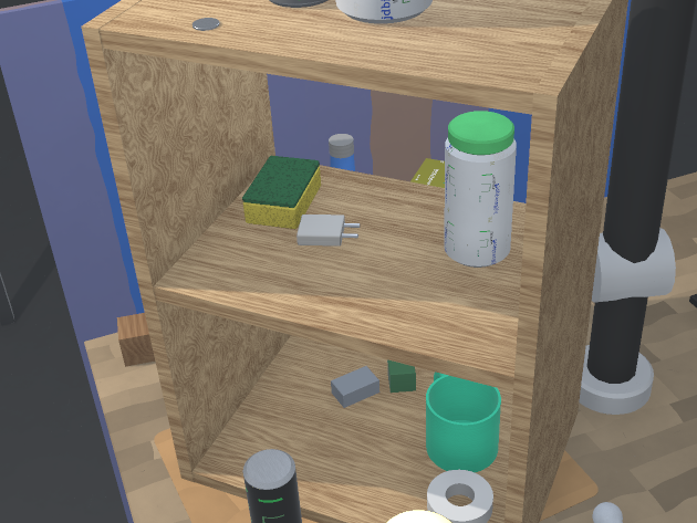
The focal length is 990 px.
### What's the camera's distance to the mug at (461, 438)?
109.9 cm

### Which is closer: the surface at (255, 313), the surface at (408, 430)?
The surface at (255, 313)

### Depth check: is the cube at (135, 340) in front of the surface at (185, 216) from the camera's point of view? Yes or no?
No

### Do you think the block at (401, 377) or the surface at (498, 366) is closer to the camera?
The surface at (498, 366)

